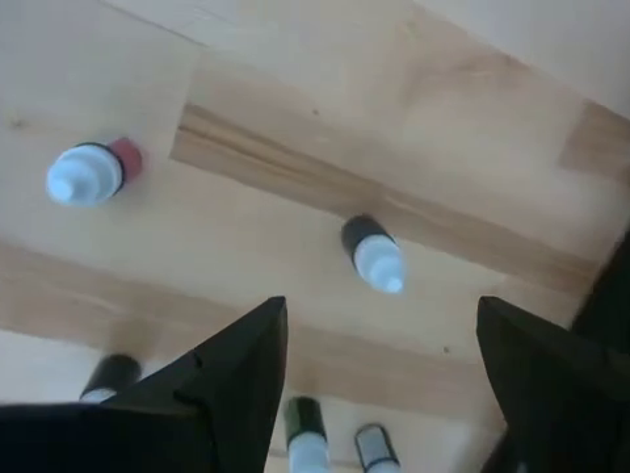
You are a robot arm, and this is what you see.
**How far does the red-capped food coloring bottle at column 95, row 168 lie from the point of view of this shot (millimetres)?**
About 125 mm.

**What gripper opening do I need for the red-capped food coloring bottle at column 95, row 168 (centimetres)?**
Close to 1.8 cm.

